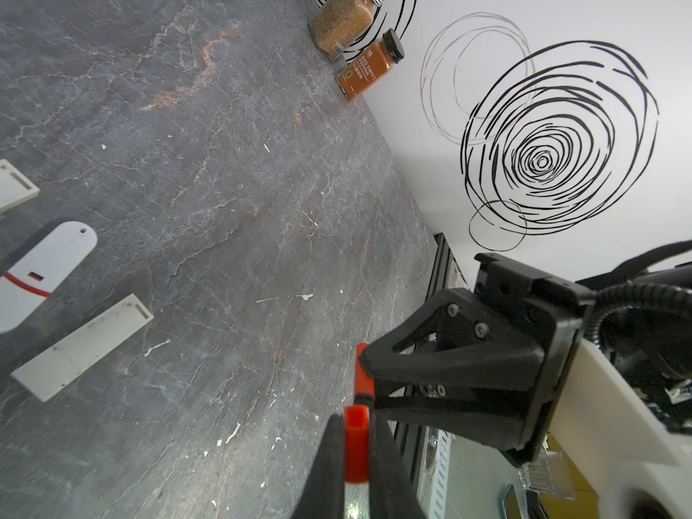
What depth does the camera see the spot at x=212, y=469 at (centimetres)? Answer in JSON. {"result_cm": 18.3}
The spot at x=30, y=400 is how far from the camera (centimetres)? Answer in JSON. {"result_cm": 13.6}
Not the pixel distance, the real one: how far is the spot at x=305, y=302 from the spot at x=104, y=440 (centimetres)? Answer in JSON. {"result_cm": 16.6}
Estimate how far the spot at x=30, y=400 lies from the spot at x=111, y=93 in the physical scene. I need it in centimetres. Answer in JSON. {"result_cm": 17.9}
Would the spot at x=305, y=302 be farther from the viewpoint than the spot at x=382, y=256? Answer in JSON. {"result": false}
